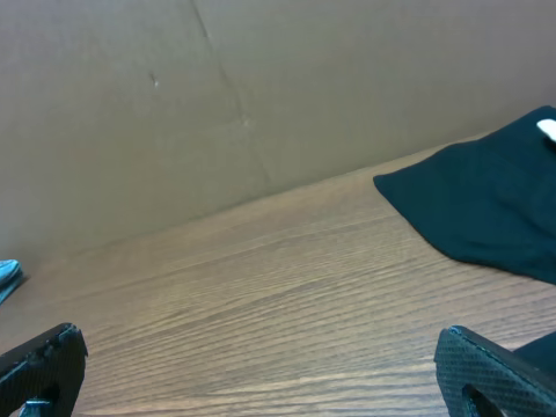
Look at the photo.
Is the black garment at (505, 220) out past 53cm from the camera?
Nope.
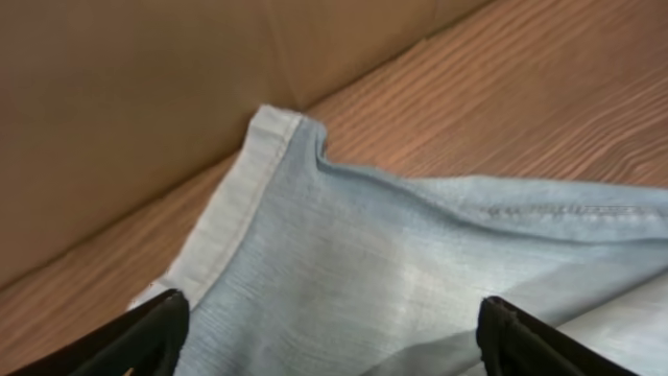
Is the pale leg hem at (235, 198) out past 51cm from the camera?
Nope.
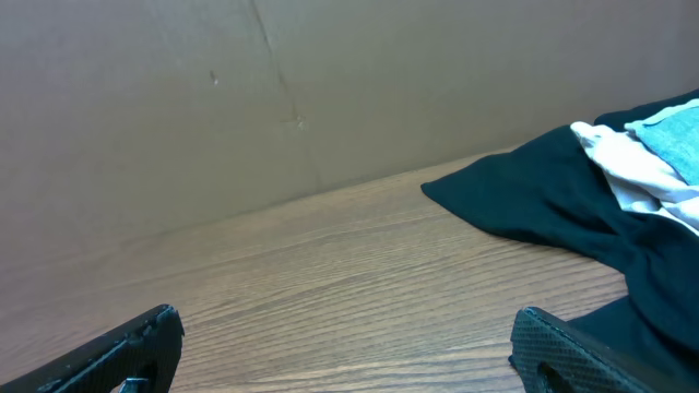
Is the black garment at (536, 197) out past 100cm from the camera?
Nope.
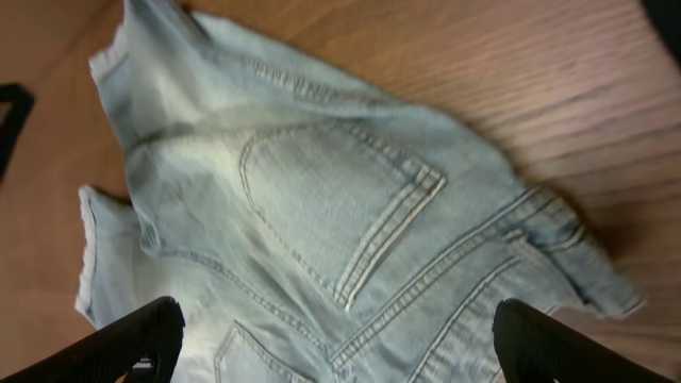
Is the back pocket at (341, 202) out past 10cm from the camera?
Yep.
